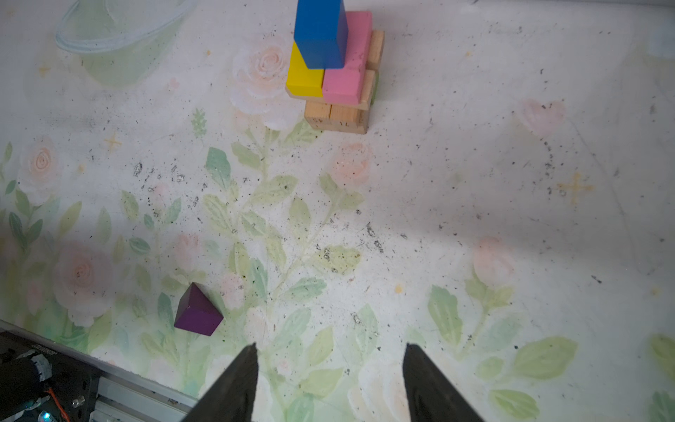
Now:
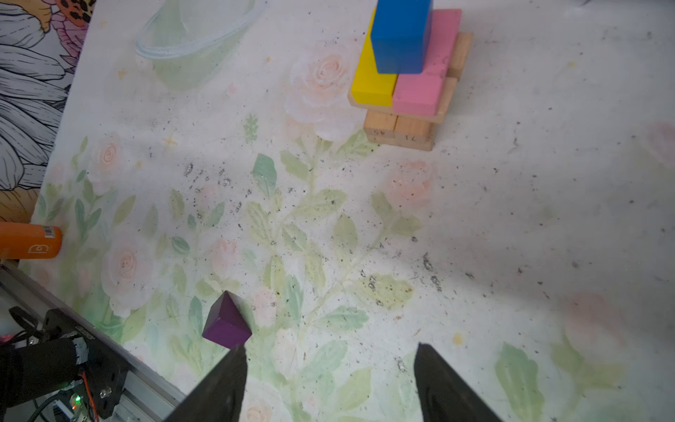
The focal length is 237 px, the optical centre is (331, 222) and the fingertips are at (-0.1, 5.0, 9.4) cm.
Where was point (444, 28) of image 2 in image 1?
[358, 27]
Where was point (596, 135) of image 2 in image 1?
[487, 112]
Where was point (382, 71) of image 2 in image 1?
[311, 67]
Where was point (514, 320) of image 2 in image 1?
[438, 266]
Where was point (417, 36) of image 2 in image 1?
[333, 36]
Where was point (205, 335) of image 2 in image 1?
[177, 325]
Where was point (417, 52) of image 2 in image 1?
[336, 50]
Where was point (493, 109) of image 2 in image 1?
[412, 94]
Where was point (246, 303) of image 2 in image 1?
[214, 291]
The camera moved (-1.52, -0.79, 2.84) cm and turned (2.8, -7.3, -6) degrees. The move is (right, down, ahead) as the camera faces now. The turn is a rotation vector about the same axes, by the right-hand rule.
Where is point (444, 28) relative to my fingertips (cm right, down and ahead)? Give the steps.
Match in image 1: (358, 27)
Lens distortion: small
Corrected for the turn = (358, 27) rotated by (-2.8, 7.3, 6) degrees = (407, 46)
Parallax in x = 407 − 444 = -37 px
Pixels from centre = 407 − 331 = 76 px
Depth = (focal length × move right − pixels from centre × move ahead) ÷ parallax = (237 × (-1.52) − 76 × 2.84) ÷ (-37) = (-360.24 − 215.84) ÷ (-37) = -576.08 ÷ (-37) = 15.6 cm
Right of the camera ≈ 7.5 cm
Down from the camera ≈ -12.0 cm
From the fingertips = (right, down, depth) − fingertips = (7.5, -12.0, 15.6) − (-0.1, 5.0, 9.4) = (7.6, -17.0, 6.2) cm
Between the fingers? no
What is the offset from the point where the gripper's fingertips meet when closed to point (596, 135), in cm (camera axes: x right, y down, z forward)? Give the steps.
Match in image 1: (487, 112)
Lens distortion: small
Corrected for the turn = (487, 112) rotated by (-2.8, 7.3, 6) degrees = (542, 135)
Parallax in x = 542 − 596 = -54 px
Pixels from centre = 542 − 331 = 211 px
Depth = (focal length × move right − pixels from centre × move ahead) ÷ parallax = (237 × (-1.52) − 211 × 2.84) ÷ (-54) = (-360.24 − 599.24) ÷ (-54) = -959.48 ÷ (-54) = 17.8 cm
Right of the camera ≈ 19.9 cm
Down from the camera ≈ -6.2 cm
From the fingertips = (right, down, depth) − fingertips = (19.9, -6.2, 17.8) − (-0.1, 5.0, 9.4) = (20.0, -11.2, 8.4) cm
Between the fingers? no
